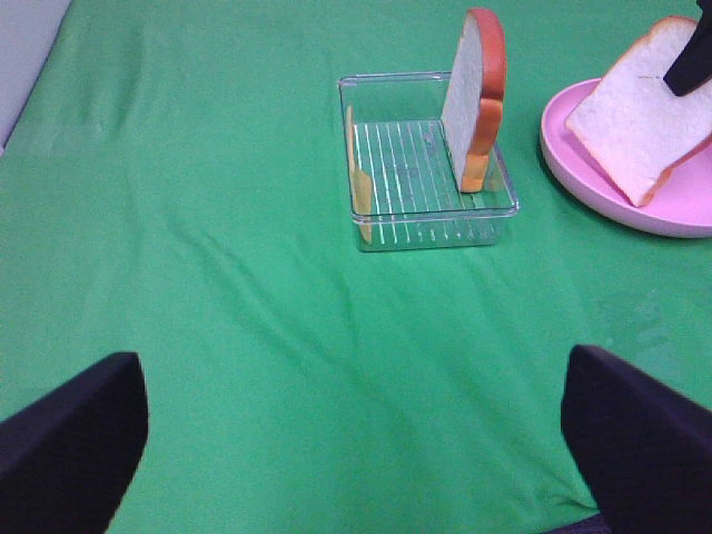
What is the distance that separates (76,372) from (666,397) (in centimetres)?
38.9

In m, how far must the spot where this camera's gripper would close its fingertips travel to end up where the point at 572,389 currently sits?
0.046

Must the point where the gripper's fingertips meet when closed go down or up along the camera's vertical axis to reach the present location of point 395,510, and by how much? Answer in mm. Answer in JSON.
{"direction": "down", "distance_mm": 129}

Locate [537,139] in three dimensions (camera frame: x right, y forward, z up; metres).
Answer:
(0.186, 0.558, 0.104)

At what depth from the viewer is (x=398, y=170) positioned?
0.523m

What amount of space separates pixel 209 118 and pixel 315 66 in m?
0.144

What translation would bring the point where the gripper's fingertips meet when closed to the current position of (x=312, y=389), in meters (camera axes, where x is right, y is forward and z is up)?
(-0.029, 0.260, -0.070)

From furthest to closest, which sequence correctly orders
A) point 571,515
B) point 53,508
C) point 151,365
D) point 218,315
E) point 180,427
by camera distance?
point 218,315, point 151,365, point 180,427, point 571,515, point 53,508

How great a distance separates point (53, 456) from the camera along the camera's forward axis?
8.6cm

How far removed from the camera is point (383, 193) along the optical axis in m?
0.505

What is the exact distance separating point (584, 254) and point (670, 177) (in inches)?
5.16

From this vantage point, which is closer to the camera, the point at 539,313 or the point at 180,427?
the point at 180,427

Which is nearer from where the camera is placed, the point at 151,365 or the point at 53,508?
the point at 53,508

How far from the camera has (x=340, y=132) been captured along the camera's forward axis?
558 mm

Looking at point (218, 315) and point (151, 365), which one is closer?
point (151, 365)

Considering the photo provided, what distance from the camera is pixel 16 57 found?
56.9 centimetres

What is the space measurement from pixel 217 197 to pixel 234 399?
0.644 feet

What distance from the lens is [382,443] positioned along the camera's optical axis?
0.358m

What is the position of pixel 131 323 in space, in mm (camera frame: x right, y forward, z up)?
(-166, 413, -60)

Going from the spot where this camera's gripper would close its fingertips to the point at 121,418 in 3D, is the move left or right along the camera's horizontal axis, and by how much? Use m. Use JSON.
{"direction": "left", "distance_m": 0.045}

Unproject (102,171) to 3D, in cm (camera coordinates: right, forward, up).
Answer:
(-23.4, 51.5, 6.6)

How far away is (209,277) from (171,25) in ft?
1.307

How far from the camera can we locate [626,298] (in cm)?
43.5

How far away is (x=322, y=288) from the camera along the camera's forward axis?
435 mm

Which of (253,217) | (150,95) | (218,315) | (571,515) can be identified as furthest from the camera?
(150,95)

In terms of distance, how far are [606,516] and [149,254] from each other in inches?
16.27

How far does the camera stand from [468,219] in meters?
0.440
